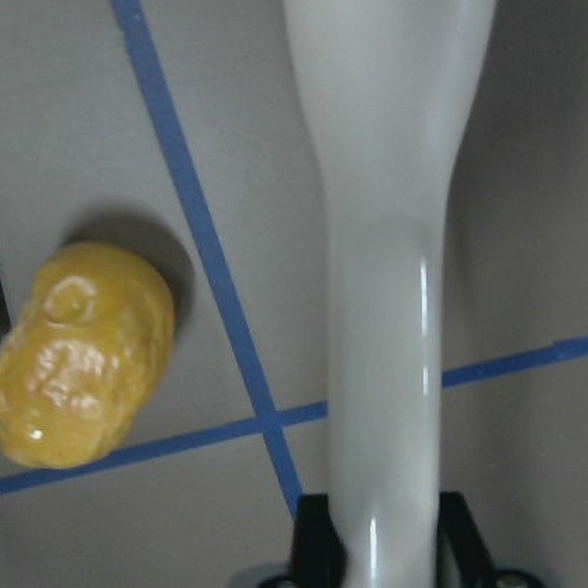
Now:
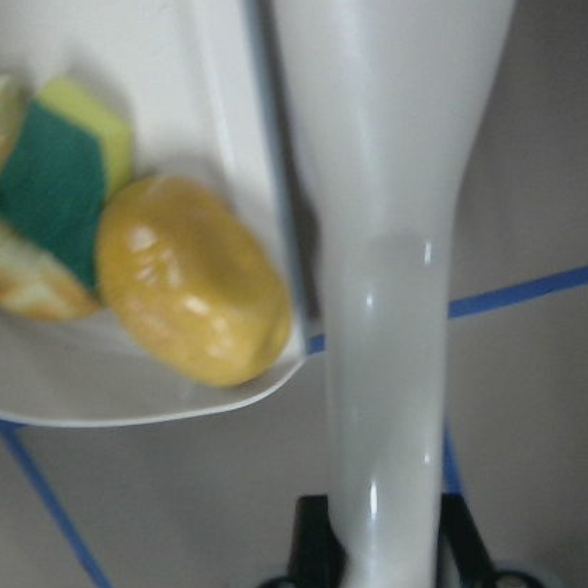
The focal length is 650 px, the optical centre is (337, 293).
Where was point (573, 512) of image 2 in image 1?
out of view
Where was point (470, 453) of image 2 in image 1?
hidden
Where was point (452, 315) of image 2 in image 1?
hidden
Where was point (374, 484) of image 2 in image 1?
moved
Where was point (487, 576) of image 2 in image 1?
on the gripper
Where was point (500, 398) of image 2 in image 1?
hidden
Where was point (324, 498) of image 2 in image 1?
on the gripper
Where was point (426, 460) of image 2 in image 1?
moved
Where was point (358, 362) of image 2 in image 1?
moved
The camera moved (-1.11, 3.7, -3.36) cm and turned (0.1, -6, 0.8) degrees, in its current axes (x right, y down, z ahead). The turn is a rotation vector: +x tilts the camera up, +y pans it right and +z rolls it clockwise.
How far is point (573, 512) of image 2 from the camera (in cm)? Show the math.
Same point in image 1: out of view, so can't triangulate
Depth ≈ 39.8 cm
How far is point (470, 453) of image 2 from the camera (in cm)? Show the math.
Same point in image 1: hidden, so can't triangulate
Depth ≈ 37.8 cm
